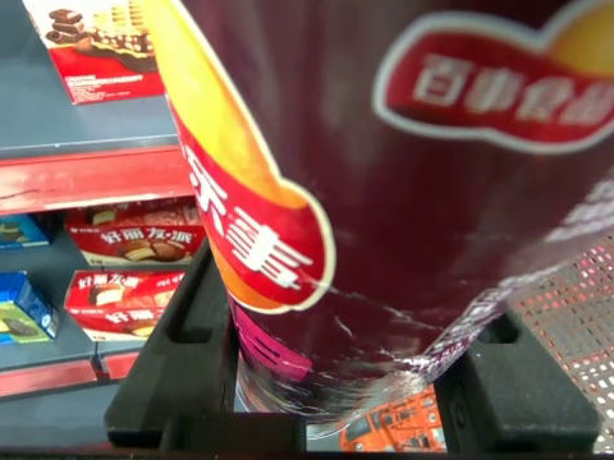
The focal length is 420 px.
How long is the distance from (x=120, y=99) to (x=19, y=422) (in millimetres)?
539

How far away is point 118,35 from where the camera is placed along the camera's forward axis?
304mm

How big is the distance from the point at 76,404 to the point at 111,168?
18.42 inches

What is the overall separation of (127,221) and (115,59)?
1.149 feet

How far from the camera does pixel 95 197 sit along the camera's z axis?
1.092 ft

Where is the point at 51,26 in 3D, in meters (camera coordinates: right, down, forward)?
(-0.176, -0.141, 0.284)

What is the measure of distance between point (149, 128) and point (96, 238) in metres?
0.380

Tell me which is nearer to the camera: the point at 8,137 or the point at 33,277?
the point at 8,137

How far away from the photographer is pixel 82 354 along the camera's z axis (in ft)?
1.982

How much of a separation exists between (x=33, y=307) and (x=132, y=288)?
14.0 cm

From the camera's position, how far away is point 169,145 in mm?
327

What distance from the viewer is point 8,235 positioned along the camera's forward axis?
0.675m

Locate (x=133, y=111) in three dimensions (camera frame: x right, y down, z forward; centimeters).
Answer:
(-14.1, -9.7, 34.0)

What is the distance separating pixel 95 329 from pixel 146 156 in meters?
0.372

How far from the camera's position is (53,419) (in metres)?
0.608

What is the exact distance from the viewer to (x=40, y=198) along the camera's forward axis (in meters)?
0.320

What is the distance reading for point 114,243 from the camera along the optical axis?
0.651m

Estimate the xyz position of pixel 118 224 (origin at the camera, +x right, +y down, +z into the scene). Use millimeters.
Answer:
(-282, -8, 622)

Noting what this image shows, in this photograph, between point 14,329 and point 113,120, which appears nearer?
point 113,120

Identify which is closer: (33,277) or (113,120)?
(113,120)

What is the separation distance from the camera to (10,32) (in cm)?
38.8
